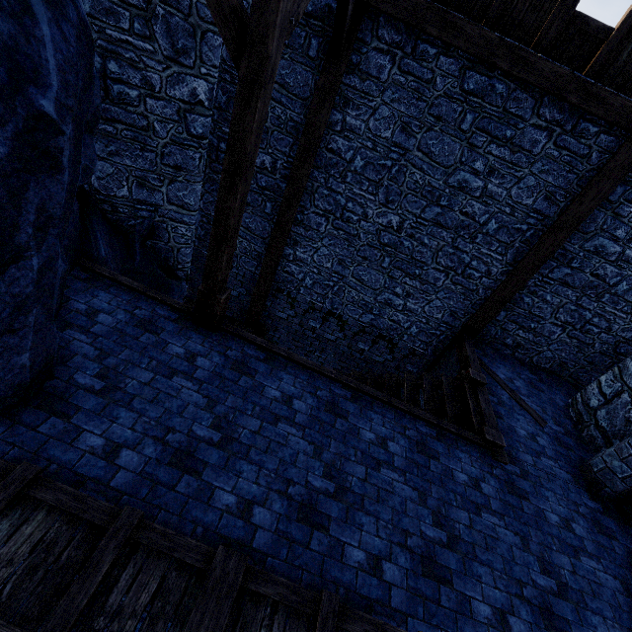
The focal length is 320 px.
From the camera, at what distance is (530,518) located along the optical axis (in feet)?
14.7

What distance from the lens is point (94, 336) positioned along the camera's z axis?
13.7 ft

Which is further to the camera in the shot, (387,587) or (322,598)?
(387,587)

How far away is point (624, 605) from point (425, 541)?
112 inches

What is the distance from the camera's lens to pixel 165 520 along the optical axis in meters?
2.99

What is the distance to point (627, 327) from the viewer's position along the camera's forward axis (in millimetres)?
6945

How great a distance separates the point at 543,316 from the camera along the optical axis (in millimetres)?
7230

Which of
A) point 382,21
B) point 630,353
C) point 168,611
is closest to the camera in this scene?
point 168,611

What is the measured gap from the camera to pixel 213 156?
6.93 metres

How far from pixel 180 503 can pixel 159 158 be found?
5.42 m

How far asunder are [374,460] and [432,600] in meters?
1.47

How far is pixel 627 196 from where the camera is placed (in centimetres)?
568

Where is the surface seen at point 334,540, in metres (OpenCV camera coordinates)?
(0.20, 2.40, 3.38)

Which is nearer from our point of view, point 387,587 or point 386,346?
point 387,587

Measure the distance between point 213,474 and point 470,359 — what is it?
5808 millimetres

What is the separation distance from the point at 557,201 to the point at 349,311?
4.83m

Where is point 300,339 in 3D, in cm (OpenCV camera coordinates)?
(-45, 68, 921)

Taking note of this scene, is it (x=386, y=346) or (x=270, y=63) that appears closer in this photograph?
(x=270, y=63)

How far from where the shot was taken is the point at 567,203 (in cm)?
595

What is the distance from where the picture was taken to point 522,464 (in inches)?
206

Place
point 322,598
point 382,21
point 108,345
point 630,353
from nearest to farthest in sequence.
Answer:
point 322,598 < point 108,345 < point 382,21 < point 630,353

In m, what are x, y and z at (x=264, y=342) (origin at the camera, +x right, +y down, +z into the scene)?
(-0.84, 0.42, 5.09)

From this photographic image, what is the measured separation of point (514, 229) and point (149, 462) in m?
7.31
